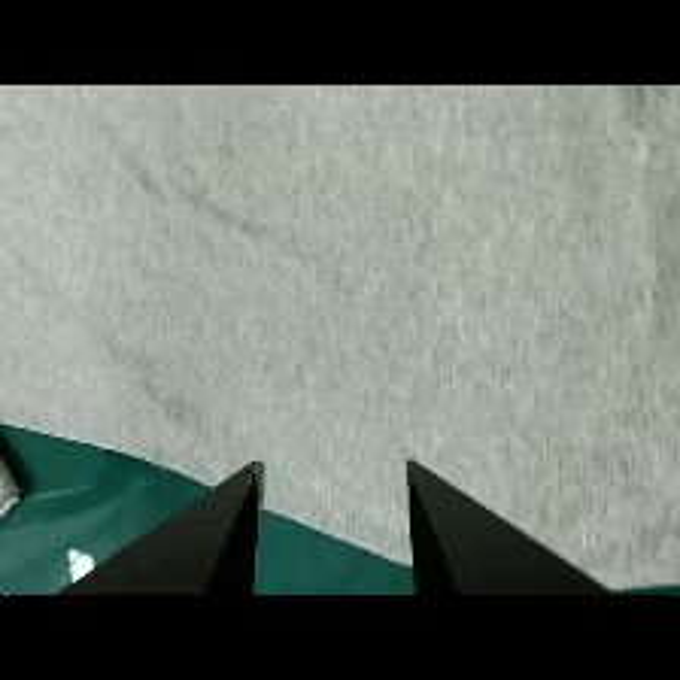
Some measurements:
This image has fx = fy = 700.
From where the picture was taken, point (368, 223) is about 29.8cm away.
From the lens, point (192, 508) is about 13.9cm away.
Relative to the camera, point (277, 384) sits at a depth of 34.1cm.
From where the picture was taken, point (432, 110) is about 27.4cm away.
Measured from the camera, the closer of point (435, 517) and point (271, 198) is point (435, 517).
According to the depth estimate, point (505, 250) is 27.5cm from the camera.
